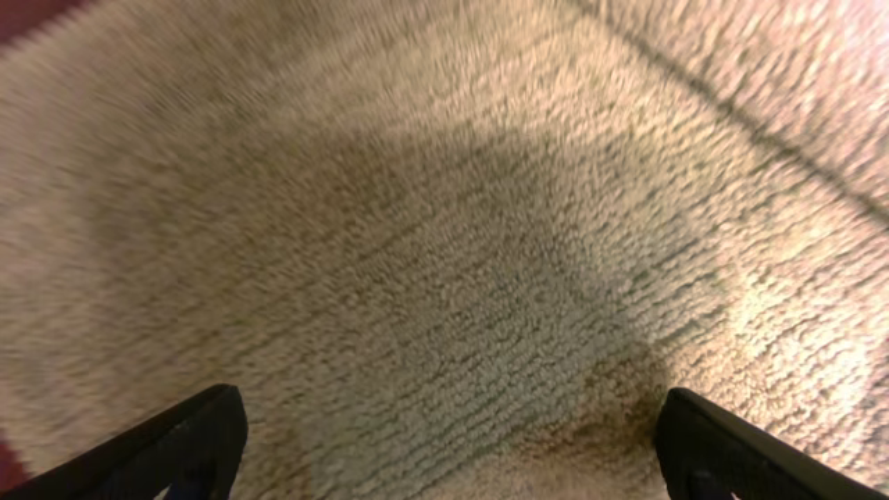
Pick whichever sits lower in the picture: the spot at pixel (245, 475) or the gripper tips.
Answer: the spot at pixel (245, 475)
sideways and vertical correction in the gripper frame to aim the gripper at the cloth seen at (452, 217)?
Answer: right 0.2 centimeters; up 3.4 centimeters
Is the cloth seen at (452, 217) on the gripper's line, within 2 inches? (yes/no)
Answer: yes
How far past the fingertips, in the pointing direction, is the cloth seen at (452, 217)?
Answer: ~2.6 centimeters
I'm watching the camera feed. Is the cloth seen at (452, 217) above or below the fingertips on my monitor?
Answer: above
